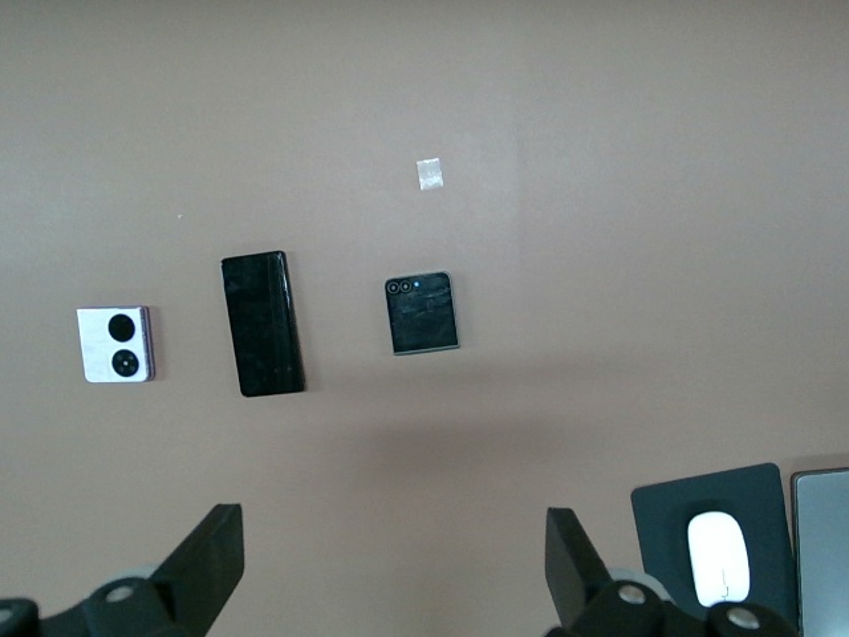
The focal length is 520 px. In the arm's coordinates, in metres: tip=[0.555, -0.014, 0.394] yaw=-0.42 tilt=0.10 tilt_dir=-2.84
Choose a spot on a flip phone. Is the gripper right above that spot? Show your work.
Flip phone: at (422, 313)
Spot straight below the gripper: (446, 326)
Error right in the image: about -0.024 m
Error up in the image: about 0.013 m
Image right, in the arm's axes = (cos(yaw), sin(yaw)) = (cos(-0.42), sin(-0.42)) = (0.913, -0.408)
Image up, in the arm's axes = (-sin(yaw), cos(yaw)) = (0.408, 0.913)
Move = error right * image right + error up * image up = -0.024 * (0.913, -0.408) + 0.013 * (0.408, 0.913) = (-0.017, 0.022) m
New position = tip + move = (0.555, -0.014) + (-0.017, 0.022) = (0.538, 0.008) m
Distance to move = sqrt((-0.017)^2 + 0.022^2) = 0.028 m
Lined up (within 0.02 m)? 0.028 >= 0.02, so no
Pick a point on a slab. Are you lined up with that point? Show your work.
Slab: at (261, 325)
Spot straight below the gripper: (446, 326)
Error right in the image: about -0.201 m
Error up in the image: about 0.002 m
Image right, in the arm's axes = (cos(yaw), sin(yaw)) = (cos(-0.42), sin(-0.42)) = (0.913, -0.408)
Image up, in the arm's axes = (-sin(yaw), cos(yaw)) = (0.408, 0.913)
Move = error right * image right + error up * image up = -0.201 * (0.913, -0.408) + 0.002 * (0.408, 0.913) = (-0.183, 0.084) m
New position = tip + move = (0.555, -0.014) + (-0.183, 0.084) = (0.372, 0.070) m
Distance to move = sqrt((-0.183)^2 + 0.084^2) = 0.201 m
Lined up (within 0.02 m)? 0.201 >= 0.02, so no
